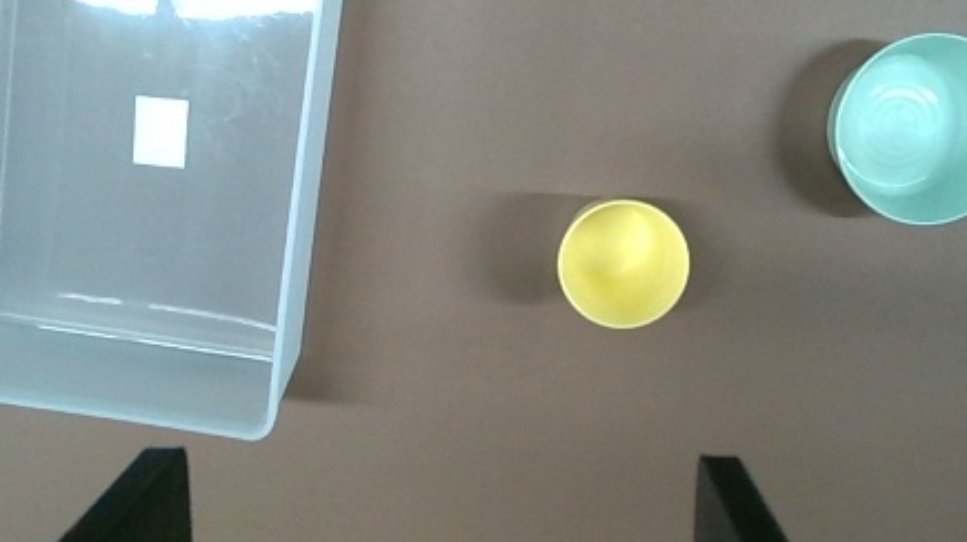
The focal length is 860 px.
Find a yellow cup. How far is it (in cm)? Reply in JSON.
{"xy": [621, 263], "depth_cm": 58.5}
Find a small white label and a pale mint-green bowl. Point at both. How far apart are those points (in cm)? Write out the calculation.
Small white label: pixel (163, 118), depth ~ 57.6 cm
Pale mint-green bowl: pixel (928, 118), depth ~ 57.6 cm
Gap in the image plane ~ 51.3 cm
Depth gap = 57.6 - 57.6 = 0.0 cm
Total distance = sqrt(gap in the image plane**2 + depth gap**2) = sqrt(51.3**2 + 0.0**2) = 51.3 cm
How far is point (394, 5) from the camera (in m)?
0.57
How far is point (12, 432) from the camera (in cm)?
60.3
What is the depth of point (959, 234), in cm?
58.6
